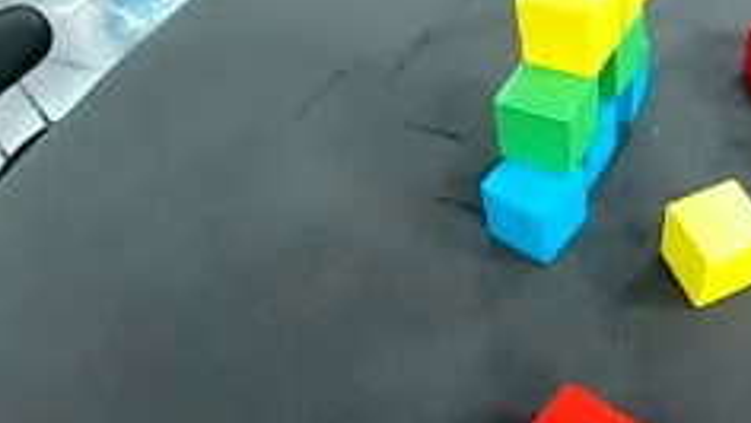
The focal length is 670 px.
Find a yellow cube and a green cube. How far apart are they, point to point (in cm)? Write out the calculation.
Yellow cube: pixel (717, 230), depth ≈ 22.7 cm
Green cube: pixel (545, 109), depth ≈ 23.6 cm
Difference across the image ≈ 7.5 cm
Depth difference = 23.6 - 22.7 = 0.9 cm
Distance = √(difference across the image² + depth difference²) = √(7.5² + 0.9²) = 7.6 cm
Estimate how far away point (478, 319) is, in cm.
25.5
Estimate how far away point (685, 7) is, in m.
0.359
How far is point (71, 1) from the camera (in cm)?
136.8
